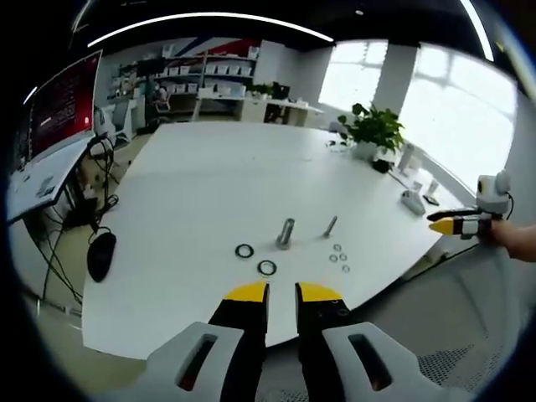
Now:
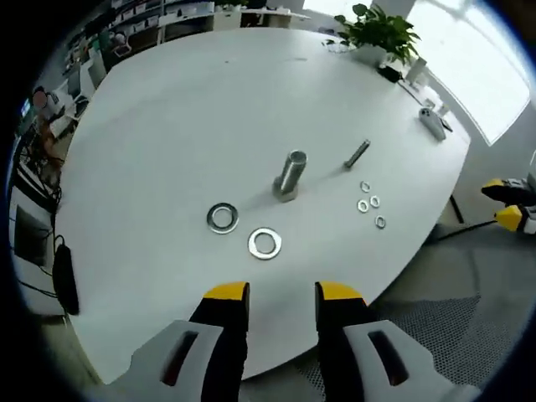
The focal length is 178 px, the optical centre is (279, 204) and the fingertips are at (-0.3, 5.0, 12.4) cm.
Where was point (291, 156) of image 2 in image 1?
[288, 219]
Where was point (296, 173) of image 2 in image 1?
[289, 229]
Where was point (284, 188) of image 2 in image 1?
[282, 241]
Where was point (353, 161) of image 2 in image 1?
[329, 230]
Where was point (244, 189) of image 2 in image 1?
[259, 239]
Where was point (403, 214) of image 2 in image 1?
[366, 266]
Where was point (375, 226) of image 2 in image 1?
[341, 270]
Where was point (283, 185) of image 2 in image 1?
[282, 239]
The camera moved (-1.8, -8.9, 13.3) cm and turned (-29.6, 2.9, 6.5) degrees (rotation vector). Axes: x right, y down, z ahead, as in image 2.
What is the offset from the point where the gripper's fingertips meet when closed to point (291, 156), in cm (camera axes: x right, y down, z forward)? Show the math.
Match in image 1: (288, 219)
Lens distortion: too large to triangulate
Depth by eye ≈ 15.8 cm
Right of the camera = (x - centre x) × depth / focal length = (291 - 279) × 15.8 / 178 = 1.1 cm
Down from the camera = (y - centre y) × depth / focal length = (156 - 204) × 15.8 / 178 = -4.3 cm
From the fingertips = (right, down, depth) - fingertips = (1.1, -4.3, 15.8) - (-0.3, 5.0, 12.4) = (1.4, -9.3, 3.4) cm
Between the fingers? no
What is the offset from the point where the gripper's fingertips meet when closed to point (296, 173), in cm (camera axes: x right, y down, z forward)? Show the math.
Match in image 1: (289, 229)
Lens distortion: small
With the camera's turn undone = (289, 229) rotated by (29.6, -2.9, -6.5) degrees = (278, 133)
Shift in y = 133 - 173 = -40 px
Pixels from centre = 133 - 204 = -71 px
Depth = (focal length × move down - pixels from centre × move ahead) / shift = (178 × (-8.9) - (-71) × 13.3) / (-40) = (-1584.2 - (-944.3)) / (-40) = -639.9 / (-40) = 16.0 cm
Right of the camera = (x - centre x) × depth / focal length = (296 - 279) × 16.0 / 178 = 1.5 cm
Down from the camera = (y - centre y) × depth / focal length = (173 - 204) × 16.0 / 178 = -2.8 cm
From the fingertips = (right, down, depth) - fingertips = (1.5, -2.8, 16.0) - (-0.3, 5.0, 12.4) = (1.8, -7.8, 3.6) cm
Between the fingers? no
